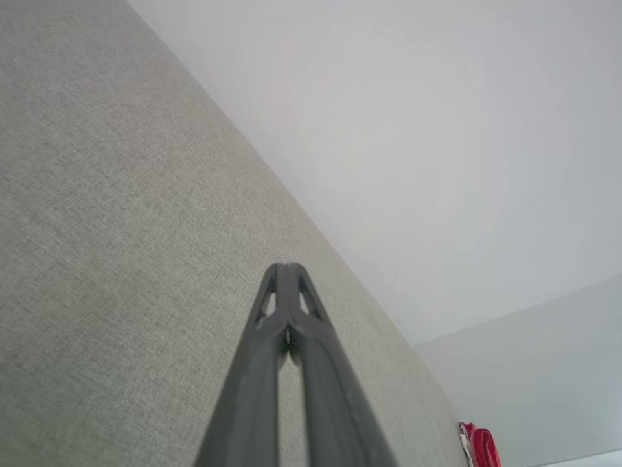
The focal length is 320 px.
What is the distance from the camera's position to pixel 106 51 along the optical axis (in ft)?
0.826

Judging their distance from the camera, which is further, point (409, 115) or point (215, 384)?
point (409, 115)

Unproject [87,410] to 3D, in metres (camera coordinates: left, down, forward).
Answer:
(0.097, 0.077, 0.129)

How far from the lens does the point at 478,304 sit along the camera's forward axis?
2.560 feet

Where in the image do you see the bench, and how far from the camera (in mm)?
(36,227), 139 mm

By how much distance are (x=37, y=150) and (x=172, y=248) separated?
91 millimetres

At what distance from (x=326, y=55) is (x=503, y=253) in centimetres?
52.5

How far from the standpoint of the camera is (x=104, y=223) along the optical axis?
170mm

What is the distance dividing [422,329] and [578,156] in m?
0.510

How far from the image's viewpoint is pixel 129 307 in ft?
0.527

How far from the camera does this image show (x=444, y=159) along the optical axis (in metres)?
0.570

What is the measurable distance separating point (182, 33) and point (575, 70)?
590 mm

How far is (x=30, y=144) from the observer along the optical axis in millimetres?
155

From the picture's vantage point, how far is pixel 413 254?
703 mm

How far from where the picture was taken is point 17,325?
0.391 ft

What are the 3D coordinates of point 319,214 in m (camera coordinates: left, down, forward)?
(-0.015, -0.040, 0.659)

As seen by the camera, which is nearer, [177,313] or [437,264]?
[177,313]

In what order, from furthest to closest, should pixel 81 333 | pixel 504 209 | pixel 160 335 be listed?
pixel 504 209 → pixel 160 335 → pixel 81 333
